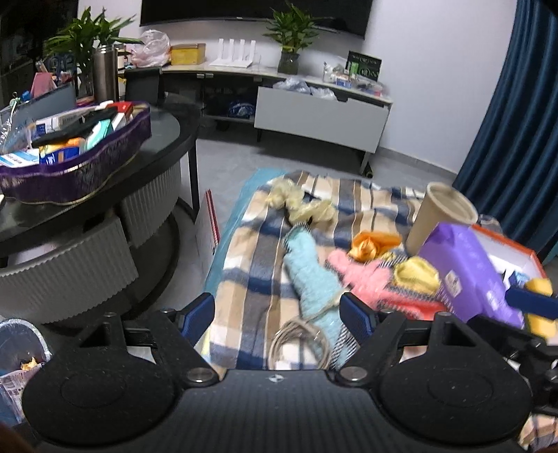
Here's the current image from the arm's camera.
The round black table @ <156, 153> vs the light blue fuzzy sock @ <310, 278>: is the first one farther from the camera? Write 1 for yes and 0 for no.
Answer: 1
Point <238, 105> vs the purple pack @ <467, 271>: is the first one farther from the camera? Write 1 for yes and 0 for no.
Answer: 1
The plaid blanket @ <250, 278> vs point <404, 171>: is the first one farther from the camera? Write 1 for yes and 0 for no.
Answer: 0
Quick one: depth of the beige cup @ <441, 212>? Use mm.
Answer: 283 mm
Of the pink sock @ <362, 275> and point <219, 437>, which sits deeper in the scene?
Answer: the pink sock @ <362, 275>
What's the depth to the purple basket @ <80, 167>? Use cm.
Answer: 24.4 cm
